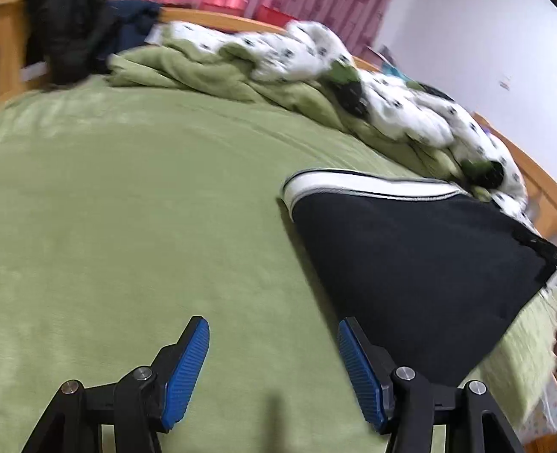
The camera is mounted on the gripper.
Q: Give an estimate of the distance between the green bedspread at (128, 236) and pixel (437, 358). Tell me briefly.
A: Somewhere around 28.6 centimetres.
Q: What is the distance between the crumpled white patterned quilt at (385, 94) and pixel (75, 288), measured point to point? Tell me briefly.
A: Roughly 82.9 centimetres.
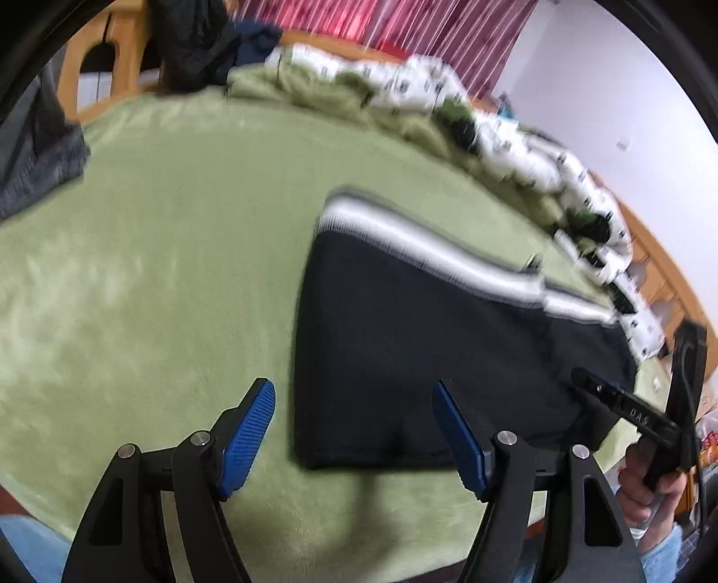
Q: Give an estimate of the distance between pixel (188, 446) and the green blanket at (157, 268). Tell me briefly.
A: Somewhere around 16.2 centimetres.
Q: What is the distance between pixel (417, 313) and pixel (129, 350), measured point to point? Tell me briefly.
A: Roughly 19.5 centimetres.
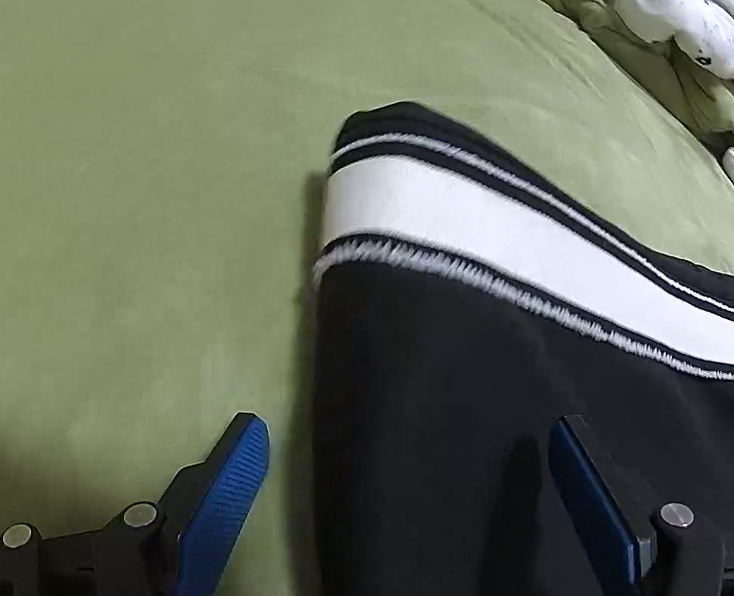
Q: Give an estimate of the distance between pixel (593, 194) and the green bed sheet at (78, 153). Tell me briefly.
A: Somewhere around 27.2 centimetres.
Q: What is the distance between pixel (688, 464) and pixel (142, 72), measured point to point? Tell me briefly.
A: Roughly 27.8 centimetres.
